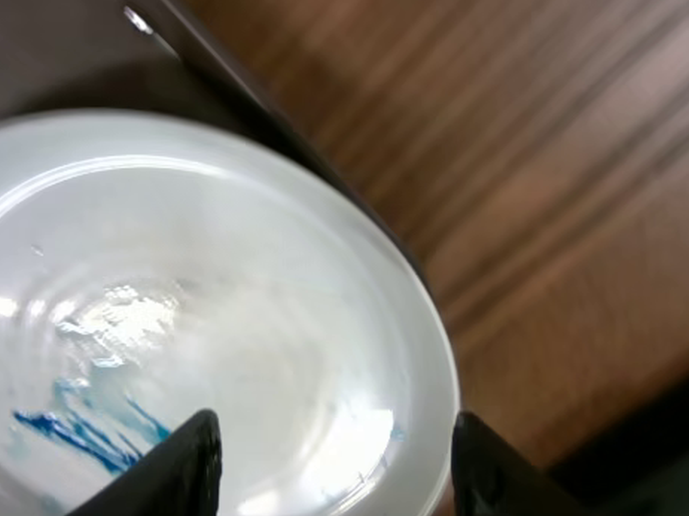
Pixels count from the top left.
Give me the range from the camera to the blue-smeared plate @ (162,287). No need to be exact. Use a full sentence.

The distance from the camera to the blue-smeared plate @ (162,287) is 6 in.

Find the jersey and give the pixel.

I don't see any jersey in this image.

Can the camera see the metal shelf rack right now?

no

